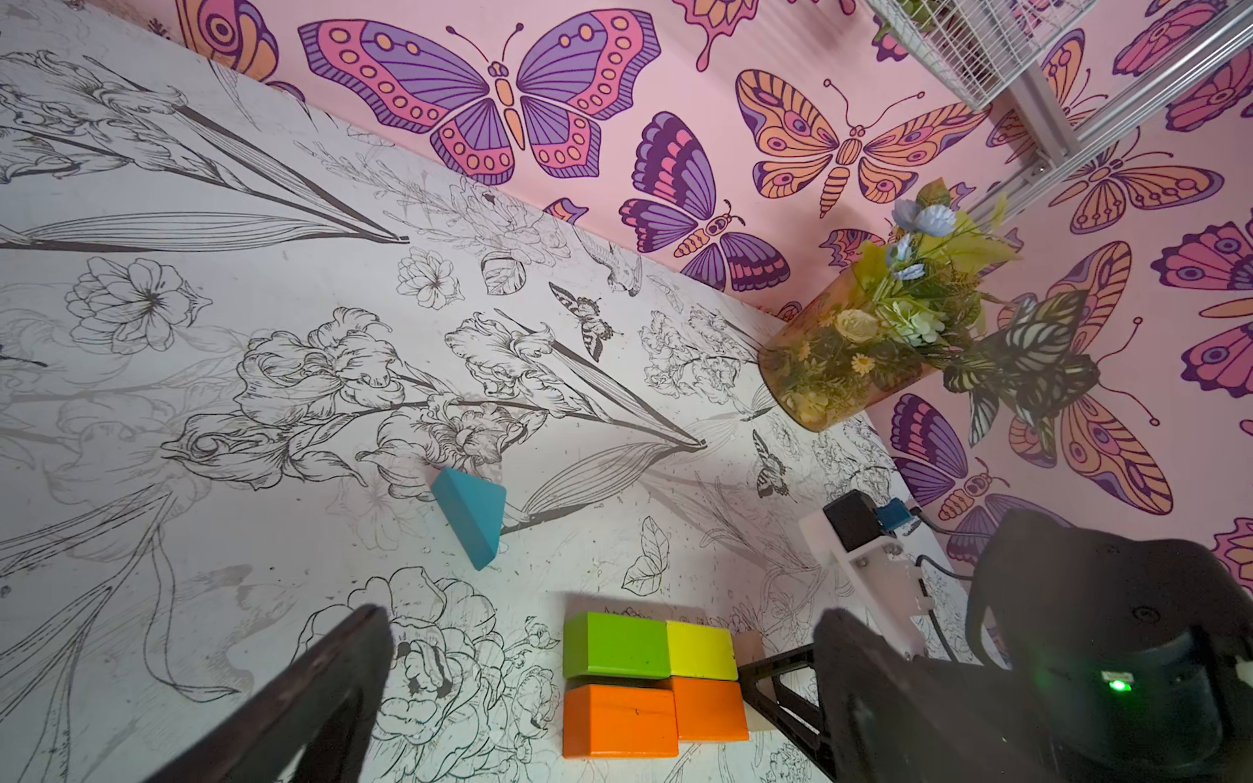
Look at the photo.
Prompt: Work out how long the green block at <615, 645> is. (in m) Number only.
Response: 0.066

